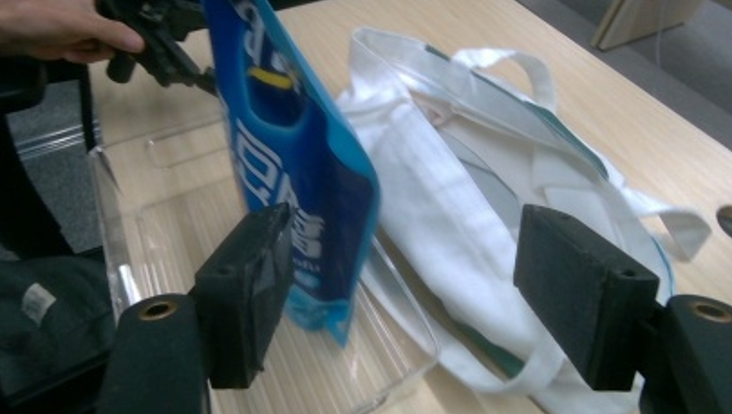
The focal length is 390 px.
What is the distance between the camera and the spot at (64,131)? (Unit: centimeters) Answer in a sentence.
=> I'd say 121.3 cm.
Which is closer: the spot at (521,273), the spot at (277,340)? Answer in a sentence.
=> That would be the spot at (521,273).
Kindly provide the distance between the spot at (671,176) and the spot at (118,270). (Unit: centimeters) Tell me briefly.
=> About 51.7 cm, straight-line.
